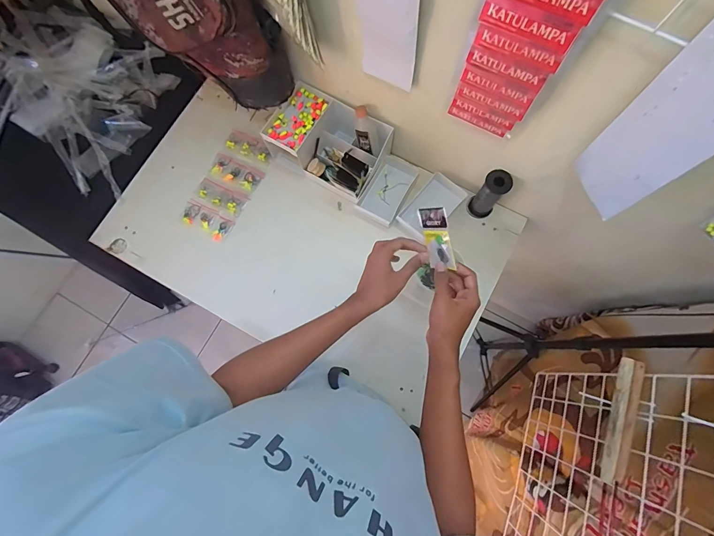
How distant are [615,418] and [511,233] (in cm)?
37.4

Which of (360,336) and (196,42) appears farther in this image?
(360,336)

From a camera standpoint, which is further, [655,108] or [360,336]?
[360,336]

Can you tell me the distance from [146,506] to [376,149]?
66.1 cm

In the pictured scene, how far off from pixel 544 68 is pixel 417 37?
0.177m

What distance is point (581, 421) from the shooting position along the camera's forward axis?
2.213 ft

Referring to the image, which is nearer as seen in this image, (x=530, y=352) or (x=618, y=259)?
(x=618, y=259)

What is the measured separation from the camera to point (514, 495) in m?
0.828

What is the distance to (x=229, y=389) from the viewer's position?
0.412 metres

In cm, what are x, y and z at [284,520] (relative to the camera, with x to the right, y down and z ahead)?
(-4.8, 16.5, 22.8)

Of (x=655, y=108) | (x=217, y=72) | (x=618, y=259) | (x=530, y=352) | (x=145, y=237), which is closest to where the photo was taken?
(x=655, y=108)

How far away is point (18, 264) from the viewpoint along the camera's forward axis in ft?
3.809

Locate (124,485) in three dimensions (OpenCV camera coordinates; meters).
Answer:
(-0.136, 0.127, 0.202)

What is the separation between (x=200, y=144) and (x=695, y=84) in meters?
0.828

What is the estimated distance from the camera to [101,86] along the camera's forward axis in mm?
805

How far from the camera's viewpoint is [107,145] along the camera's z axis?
771mm

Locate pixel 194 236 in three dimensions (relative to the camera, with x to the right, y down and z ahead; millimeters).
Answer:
(-351, -69, 752)

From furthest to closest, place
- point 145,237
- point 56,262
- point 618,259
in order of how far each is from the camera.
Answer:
1. point 56,262
2. point 618,259
3. point 145,237

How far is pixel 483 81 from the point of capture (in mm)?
464

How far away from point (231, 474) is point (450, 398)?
0.299 m

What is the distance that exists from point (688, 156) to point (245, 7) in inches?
23.60

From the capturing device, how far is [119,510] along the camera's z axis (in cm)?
19.2

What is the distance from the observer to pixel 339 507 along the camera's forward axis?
256 mm
